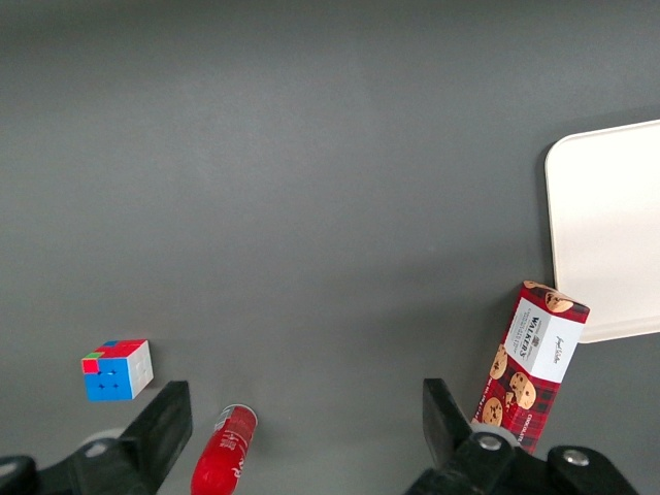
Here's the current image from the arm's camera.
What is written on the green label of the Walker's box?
The label is white, not green.
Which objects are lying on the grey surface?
There is a puzzle cube, a red bottle, a red cookie box and a pale tray.
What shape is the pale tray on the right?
It looks rectangular with rounded corners.
How far is the colour cube near [117, 369] from my fingertips, in inches?
The fingertips are 15.3 inches from the colour cube near [117, 369].
Is the red cookie box near [531, 367] less than 40 inches from where the fingers end? Return a boolean.
true
How deep is the red bottle near [223, 462] relative to the fingertips, in the gripper's pointing direction, in inches?
8.5 inches.
